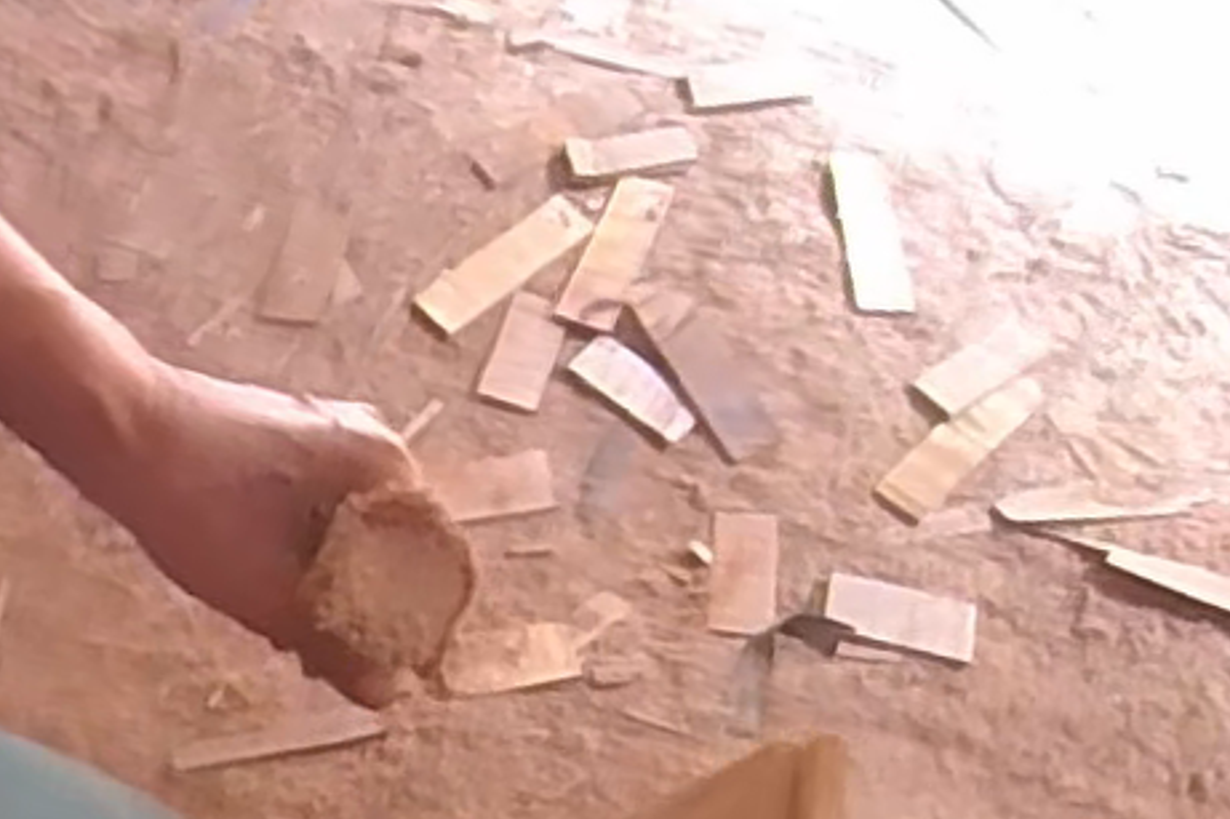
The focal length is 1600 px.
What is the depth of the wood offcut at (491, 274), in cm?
150.7
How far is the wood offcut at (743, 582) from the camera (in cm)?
137.2
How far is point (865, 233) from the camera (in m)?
1.538
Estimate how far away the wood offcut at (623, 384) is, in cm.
146.0
